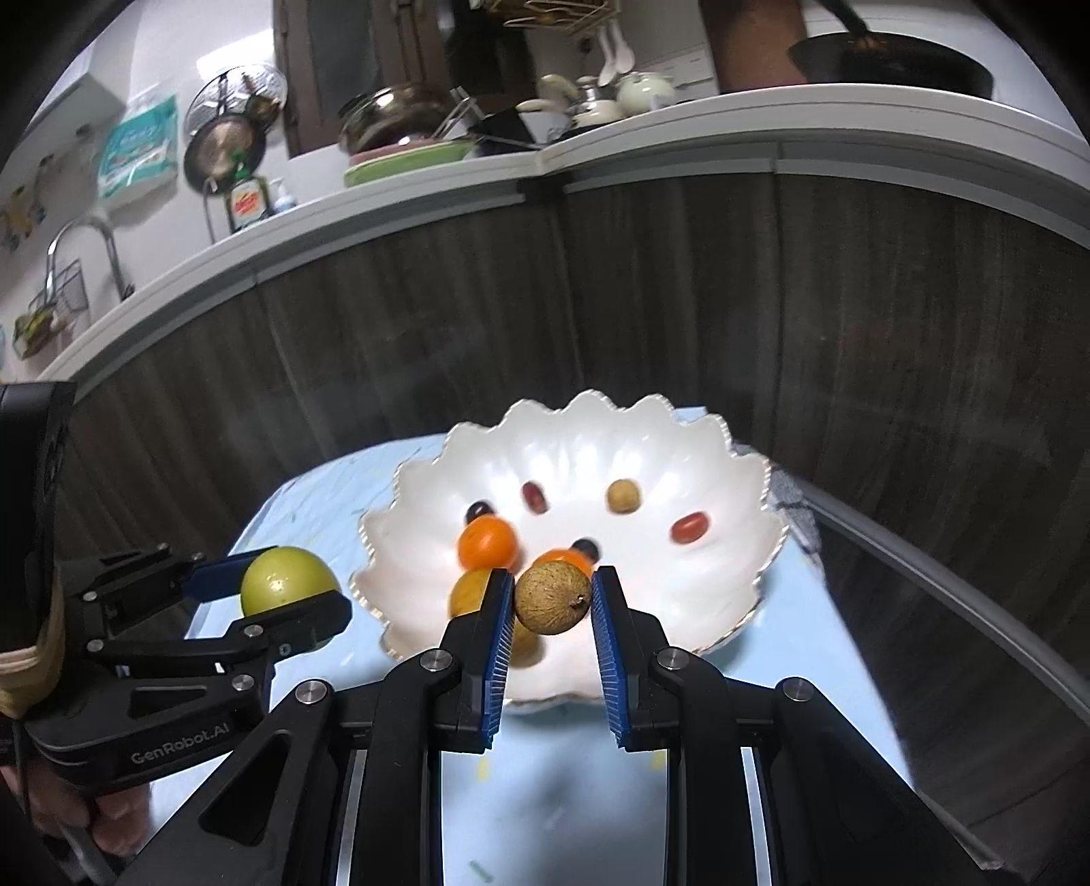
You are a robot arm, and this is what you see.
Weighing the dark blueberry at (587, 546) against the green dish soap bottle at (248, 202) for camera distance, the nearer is the dark blueberry.
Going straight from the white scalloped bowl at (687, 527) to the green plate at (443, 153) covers 84.0 centimetres.
